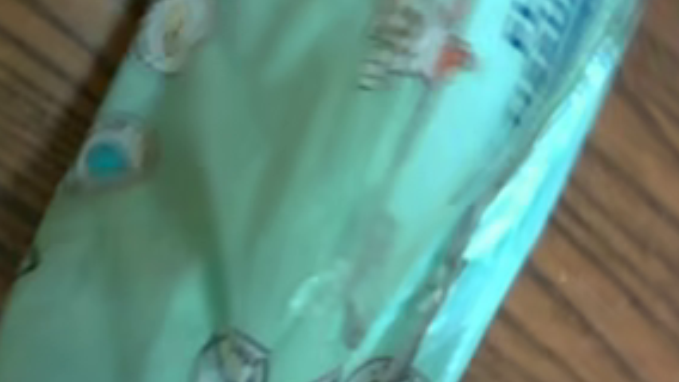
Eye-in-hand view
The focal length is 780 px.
Question: Need depth of point (584, 259) from the camera. Round it. Write numbers in words.
Answer: Six inches

Question: depth from camera for point (8, 51)
Round it. Write numbers in words.
Answer: Four inches

Question: Is point (572, 254) nearer than 10 inches to the camera or not? True or false?
Answer: True

Question: From the camera, how far is point (515, 304)? Round it. Write numbers in words.
Answer: Six inches

Question: If I'm looking through this camera, how far away is point (589, 311)? Round it. Write numbers in words.
Answer: Six inches

Question: Find the distance between point (639, 380) and the camera. Round it. Write numbers in words.
Answer: Six inches

